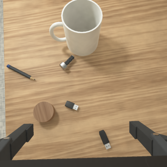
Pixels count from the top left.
In the left-right direction, how far is the bolt from the fingers? Just about 39 mm left.
Gripper-to-mug alignment offset, please. 2 mm left and 207 mm up, then it's aligned.
how far is the pencil off the gripper centerline, left or right? About 164 mm left, I think.
State whether the cylinder appears left or right of the gripper. Easy: left.
lateral offset of the plug at pixel (71, 105) from the gripper fingers? 25 mm left.
Which way, up or down in the wrist camera picture, should the jaws move so they point straight at the pencil? Camera frame says up.
How much reach is still needed along the approach axis to get level with the plug at pixel (71, 105)? 205 mm along the approach axis.
